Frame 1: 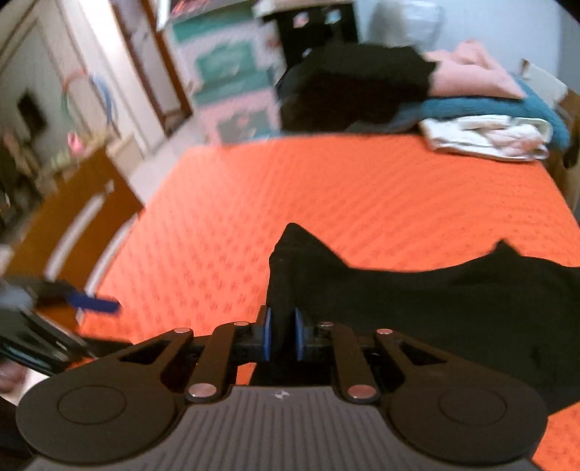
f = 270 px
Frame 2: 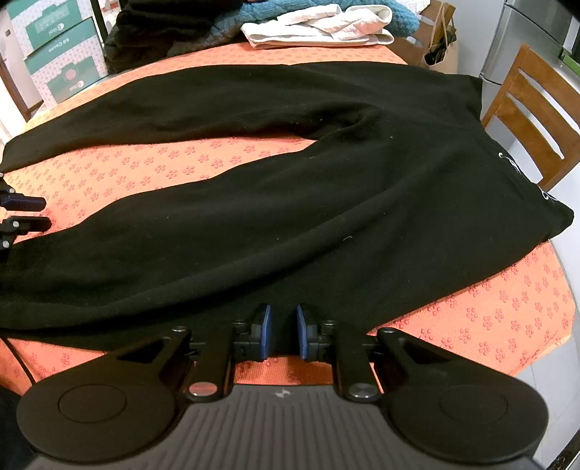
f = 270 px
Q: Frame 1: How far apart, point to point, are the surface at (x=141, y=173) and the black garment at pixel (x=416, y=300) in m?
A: Around 2.737 meters
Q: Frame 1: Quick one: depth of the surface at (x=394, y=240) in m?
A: Around 0.321 meters
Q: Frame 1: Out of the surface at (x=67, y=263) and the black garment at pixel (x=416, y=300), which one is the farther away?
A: The surface at (x=67, y=263)
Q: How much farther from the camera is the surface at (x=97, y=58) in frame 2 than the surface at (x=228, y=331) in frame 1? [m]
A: 0.276 meters
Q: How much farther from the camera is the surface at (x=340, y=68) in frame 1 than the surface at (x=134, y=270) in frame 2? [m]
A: 0.217 meters
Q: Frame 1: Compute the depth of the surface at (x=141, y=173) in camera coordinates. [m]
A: Around 2.350 meters
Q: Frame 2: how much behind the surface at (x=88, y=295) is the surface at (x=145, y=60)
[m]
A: Around 0.229 meters
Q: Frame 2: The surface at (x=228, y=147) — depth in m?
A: Around 0.257 meters
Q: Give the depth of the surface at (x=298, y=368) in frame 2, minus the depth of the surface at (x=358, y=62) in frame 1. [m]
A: -0.251 meters
